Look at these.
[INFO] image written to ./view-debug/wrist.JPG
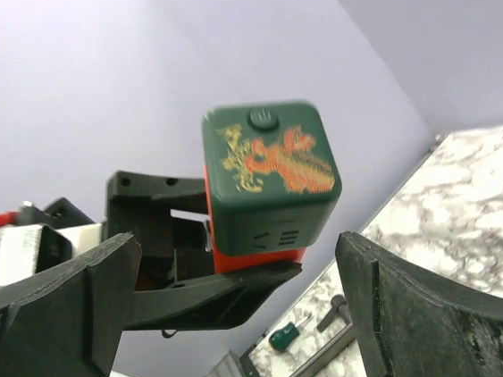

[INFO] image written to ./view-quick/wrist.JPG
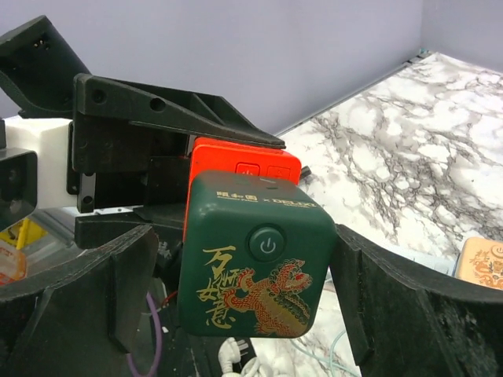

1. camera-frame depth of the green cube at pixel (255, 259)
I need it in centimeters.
I'd say 11.1 centimetres.
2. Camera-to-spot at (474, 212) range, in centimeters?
It's about 48.1 centimetres away.
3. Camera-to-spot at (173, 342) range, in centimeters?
About 50.2 centimetres from the camera.
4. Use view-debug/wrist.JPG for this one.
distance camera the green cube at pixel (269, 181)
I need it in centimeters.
Maybe 14.6 centimetres.
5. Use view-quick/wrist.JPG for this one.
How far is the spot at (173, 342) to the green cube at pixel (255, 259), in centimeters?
Somewhere around 47.0 centimetres.
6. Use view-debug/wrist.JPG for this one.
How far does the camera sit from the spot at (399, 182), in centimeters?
88.9 centimetres from the camera.
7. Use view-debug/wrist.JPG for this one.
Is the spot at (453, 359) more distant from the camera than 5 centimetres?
Yes.
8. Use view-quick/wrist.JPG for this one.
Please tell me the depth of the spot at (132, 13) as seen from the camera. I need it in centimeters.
54.9 centimetres or so.
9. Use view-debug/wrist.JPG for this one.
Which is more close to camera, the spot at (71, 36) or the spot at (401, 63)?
Pretty sure it's the spot at (71, 36).
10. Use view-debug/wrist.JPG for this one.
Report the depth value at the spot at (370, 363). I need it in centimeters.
Maybe 11.1 centimetres.
